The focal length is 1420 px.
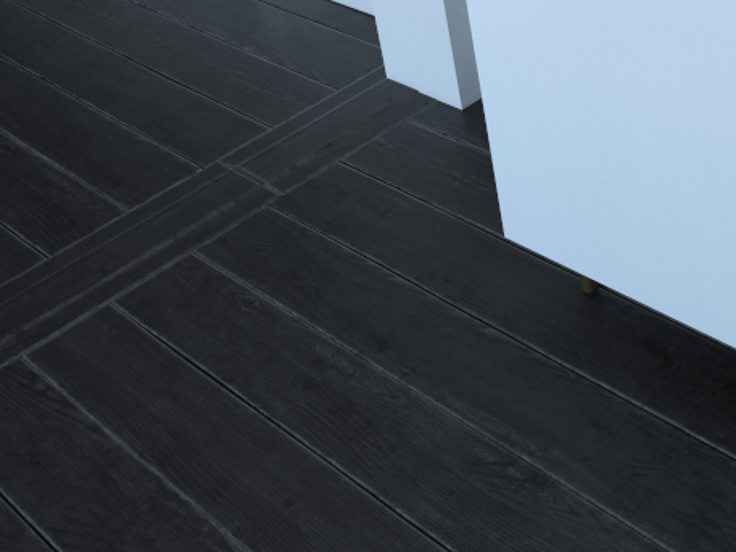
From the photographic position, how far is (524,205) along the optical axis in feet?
6.90

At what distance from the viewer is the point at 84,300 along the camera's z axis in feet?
8.09

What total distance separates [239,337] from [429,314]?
1.00 feet

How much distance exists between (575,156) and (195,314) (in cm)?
75

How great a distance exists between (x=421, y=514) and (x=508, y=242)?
0.60 metres

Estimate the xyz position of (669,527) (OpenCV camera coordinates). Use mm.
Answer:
(377, 309, 1848)

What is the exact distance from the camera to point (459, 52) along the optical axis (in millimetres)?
2686

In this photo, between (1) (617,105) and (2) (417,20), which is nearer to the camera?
(1) (617,105)

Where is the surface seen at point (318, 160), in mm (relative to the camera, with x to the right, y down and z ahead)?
(-95, -219, 2692)

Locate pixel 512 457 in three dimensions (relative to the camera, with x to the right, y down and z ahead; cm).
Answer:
(20, 24, 199)

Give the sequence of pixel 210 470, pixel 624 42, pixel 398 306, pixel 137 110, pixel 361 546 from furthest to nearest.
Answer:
pixel 137 110 → pixel 398 306 → pixel 210 470 → pixel 361 546 → pixel 624 42

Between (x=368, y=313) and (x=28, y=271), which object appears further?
(x=28, y=271)

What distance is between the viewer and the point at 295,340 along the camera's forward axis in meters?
2.28

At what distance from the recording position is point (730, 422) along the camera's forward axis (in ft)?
6.46

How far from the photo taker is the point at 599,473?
194 centimetres

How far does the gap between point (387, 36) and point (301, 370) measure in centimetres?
87

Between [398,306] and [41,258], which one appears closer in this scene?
[398,306]

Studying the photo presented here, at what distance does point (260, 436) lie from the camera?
6.95 ft

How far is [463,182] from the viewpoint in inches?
100

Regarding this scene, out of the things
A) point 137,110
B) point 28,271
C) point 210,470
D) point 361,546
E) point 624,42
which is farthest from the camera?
point 137,110

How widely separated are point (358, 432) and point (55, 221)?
0.89 meters

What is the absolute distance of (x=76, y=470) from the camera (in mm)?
2133

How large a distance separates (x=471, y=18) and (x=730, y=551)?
0.77 meters
